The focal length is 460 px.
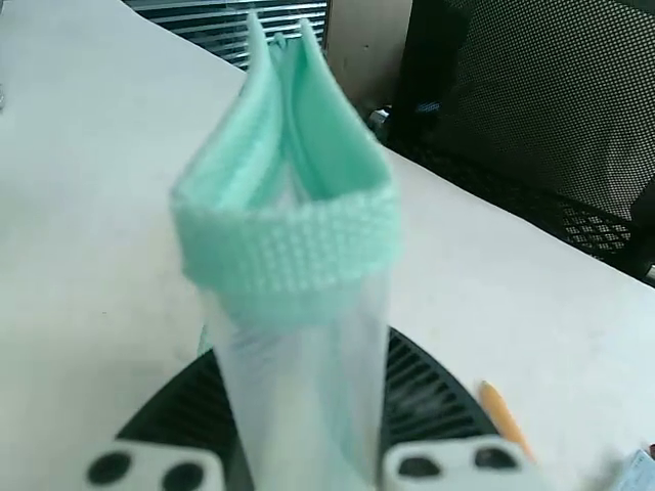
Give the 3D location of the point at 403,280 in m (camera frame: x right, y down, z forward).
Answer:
(0.052, 0.027, 0.359)

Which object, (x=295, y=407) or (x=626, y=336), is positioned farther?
(x=626, y=336)

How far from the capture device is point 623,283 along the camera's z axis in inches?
17.12

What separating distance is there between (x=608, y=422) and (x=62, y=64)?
0.562 meters

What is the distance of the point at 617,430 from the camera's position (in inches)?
12.18

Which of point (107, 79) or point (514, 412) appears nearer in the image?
point (514, 412)

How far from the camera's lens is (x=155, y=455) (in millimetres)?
76

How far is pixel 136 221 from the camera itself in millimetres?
329

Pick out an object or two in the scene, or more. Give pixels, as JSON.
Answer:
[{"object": "pouch", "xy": [293, 236]}]

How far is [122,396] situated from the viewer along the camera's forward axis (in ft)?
0.777

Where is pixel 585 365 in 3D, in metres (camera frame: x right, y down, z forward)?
(0.186, 0.090, 0.346)

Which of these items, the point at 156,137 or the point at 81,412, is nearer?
the point at 81,412

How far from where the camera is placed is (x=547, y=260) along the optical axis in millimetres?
430

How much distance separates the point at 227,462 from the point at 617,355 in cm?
37.3

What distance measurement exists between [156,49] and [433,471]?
1.889 ft

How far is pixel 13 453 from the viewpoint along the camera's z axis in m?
0.204

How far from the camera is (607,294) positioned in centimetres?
41.8

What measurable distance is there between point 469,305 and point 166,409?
0.301 meters
